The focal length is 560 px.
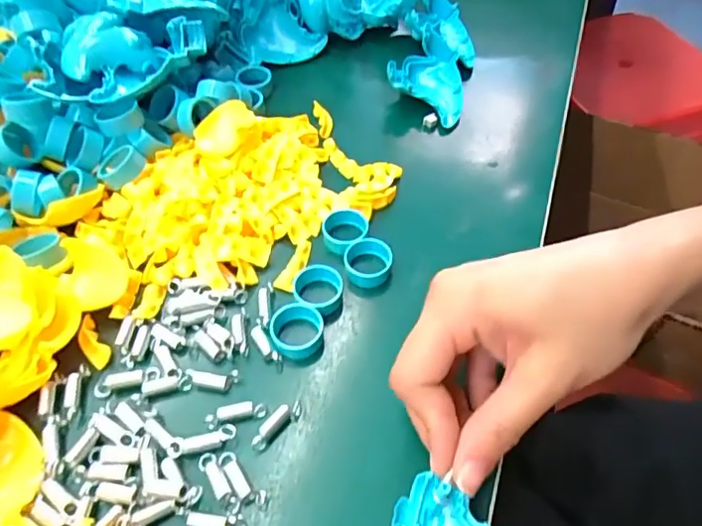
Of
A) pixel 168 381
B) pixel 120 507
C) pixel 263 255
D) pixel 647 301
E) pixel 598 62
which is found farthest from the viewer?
pixel 598 62

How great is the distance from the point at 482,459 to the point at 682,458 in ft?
0.679

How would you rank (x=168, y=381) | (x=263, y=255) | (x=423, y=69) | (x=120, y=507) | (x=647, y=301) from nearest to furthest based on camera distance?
(x=647, y=301), (x=120, y=507), (x=168, y=381), (x=263, y=255), (x=423, y=69)

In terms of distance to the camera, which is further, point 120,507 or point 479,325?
point 120,507

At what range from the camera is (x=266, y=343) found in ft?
0.902

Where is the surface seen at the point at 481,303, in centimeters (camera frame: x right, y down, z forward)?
(4.8, 1.5, 20.7)

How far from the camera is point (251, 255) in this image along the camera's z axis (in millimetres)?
305

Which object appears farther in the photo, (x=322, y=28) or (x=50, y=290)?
(x=322, y=28)

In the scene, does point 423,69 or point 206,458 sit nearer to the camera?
point 206,458

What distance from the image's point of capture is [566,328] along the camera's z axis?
20.1 centimetres

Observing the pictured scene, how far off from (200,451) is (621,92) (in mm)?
847

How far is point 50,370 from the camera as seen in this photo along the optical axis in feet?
0.870

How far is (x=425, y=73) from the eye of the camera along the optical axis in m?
0.397

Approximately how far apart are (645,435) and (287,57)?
361mm

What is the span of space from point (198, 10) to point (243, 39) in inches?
2.34

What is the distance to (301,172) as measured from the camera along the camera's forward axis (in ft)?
1.088

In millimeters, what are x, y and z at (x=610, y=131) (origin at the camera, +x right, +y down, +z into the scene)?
(329, -167, 703)

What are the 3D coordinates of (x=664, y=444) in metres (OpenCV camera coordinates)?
(0.201, 0.116, 0.353)

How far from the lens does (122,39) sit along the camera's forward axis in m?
0.347

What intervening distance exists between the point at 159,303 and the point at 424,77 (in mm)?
238

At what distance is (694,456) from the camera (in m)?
0.341

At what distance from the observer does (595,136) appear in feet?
2.318

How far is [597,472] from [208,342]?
0.824ft
